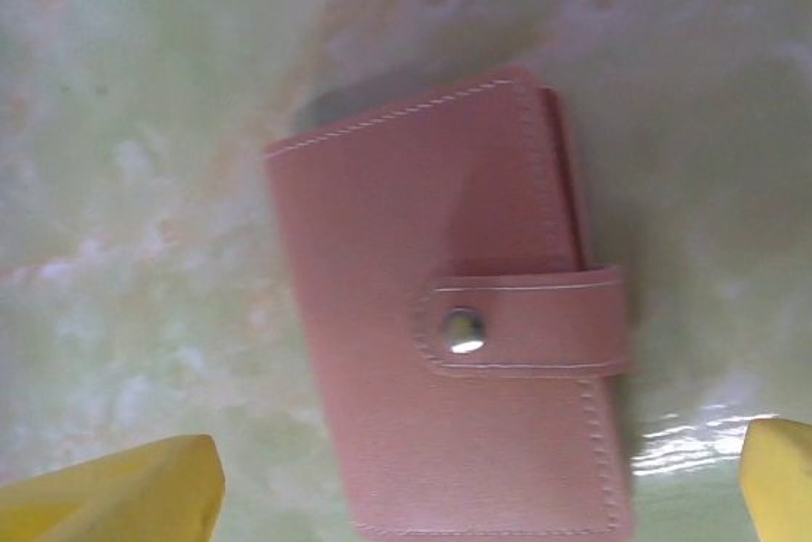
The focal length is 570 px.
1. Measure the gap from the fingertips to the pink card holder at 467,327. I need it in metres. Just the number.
0.033
